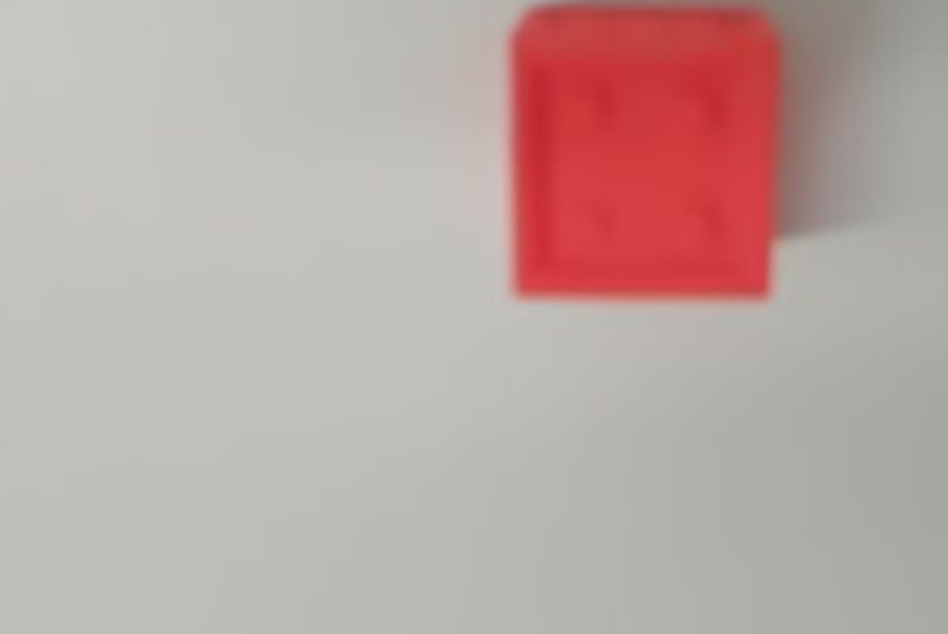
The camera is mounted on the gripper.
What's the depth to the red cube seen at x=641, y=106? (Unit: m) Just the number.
0.354
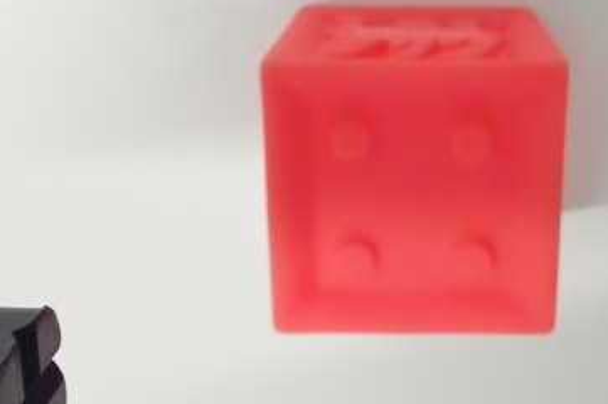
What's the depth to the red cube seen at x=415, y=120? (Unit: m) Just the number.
0.148
